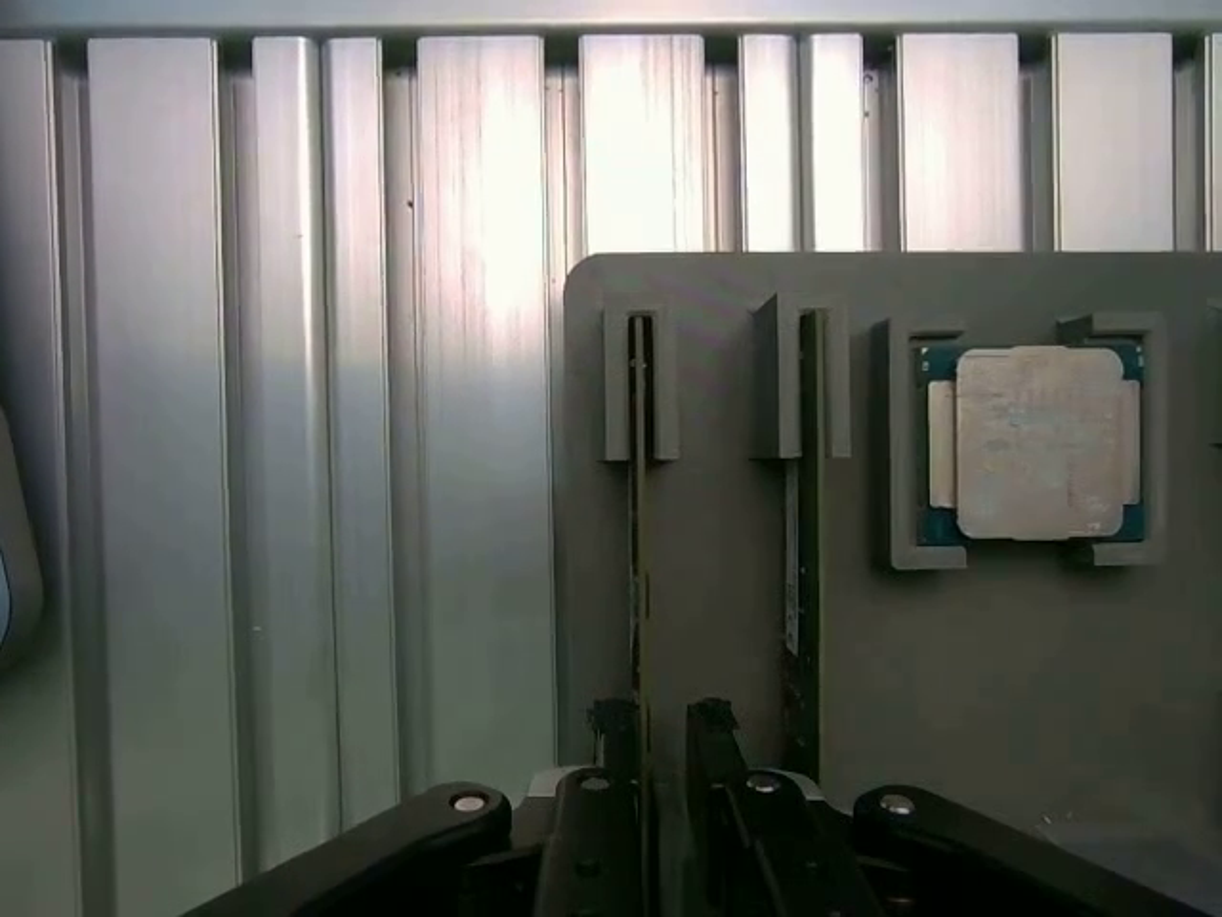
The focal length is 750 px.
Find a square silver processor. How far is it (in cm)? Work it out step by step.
Location: (1045, 457)
Endpoints: (1040, 538), (1048, 346)
Span in pixels = sqrt((1048 - 1040)^2 + (538 - 346)^2) = 192 px
Actual span ≈ 4.3 cm
Depth = focal length * actual span / span in pixels = 750 * 4.3 / 192 = 16.8 cm
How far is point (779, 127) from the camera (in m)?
0.188
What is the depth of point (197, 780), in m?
0.183
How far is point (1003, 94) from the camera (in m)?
0.188
